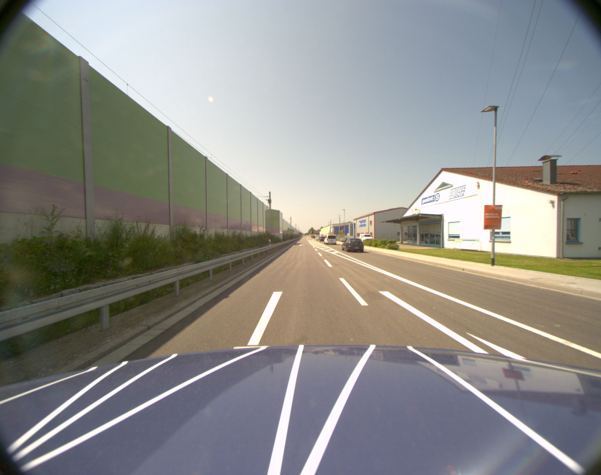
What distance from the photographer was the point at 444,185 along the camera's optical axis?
25.4 meters

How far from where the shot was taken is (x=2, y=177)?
174 inches

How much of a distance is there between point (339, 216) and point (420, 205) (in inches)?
1268

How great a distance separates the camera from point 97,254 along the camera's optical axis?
5.63 meters

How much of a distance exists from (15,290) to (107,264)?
1.78m

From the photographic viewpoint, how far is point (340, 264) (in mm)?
12563

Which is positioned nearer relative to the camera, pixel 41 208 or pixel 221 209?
pixel 41 208

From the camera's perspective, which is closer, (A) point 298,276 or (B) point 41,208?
(B) point 41,208

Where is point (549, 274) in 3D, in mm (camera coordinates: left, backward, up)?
(-9999, -8518, -1395)

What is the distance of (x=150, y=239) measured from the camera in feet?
23.8

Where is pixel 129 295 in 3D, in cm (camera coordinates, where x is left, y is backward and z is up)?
(329, -405, -107)

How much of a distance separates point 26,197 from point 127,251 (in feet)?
7.55

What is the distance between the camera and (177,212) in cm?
1049

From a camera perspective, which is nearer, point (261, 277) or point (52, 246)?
point (52, 246)

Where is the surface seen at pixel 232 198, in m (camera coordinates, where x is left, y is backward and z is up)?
(6.04, -18.49, 3.60)

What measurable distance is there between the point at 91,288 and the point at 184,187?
23.8ft

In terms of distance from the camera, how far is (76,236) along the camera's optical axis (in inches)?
217

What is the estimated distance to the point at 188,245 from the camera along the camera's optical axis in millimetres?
10342

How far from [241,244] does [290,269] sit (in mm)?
7919

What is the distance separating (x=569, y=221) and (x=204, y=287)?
20.6 m

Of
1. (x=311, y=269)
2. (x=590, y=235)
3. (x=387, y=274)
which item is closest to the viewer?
(x=387, y=274)

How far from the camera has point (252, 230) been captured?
25099mm

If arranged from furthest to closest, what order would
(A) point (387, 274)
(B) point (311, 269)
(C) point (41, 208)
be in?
1. (B) point (311, 269)
2. (A) point (387, 274)
3. (C) point (41, 208)
